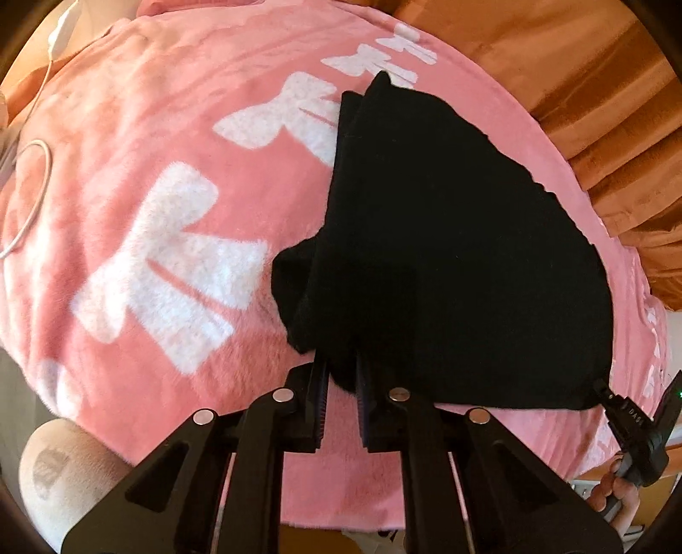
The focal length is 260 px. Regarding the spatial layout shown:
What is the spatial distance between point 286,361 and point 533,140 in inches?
19.04

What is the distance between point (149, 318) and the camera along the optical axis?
0.10m

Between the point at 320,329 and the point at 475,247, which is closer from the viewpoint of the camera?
the point at 320,329

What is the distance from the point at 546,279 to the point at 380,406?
0.673 ft

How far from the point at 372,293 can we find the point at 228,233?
8.0 cm

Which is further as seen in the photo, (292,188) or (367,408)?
(292,188)

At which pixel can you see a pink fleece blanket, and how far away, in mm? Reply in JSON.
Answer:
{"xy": [171, 149], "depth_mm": 126}

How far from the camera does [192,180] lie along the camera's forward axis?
0.13 metres

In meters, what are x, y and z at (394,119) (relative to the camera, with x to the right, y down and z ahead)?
(0.043, -0.125, 0.177)

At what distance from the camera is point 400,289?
13.6 centimetres

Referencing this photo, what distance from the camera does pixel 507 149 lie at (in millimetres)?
255

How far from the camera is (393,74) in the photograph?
22.5 centimetres

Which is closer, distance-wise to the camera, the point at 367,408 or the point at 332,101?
the point at 367,408

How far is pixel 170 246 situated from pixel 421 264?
0.14 meters

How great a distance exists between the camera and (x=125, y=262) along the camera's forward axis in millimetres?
104

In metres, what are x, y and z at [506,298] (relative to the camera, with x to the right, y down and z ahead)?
(0.117, 0.014, 0.159)

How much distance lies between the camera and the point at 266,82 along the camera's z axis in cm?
16.4

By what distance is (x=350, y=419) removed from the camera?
11.8cm
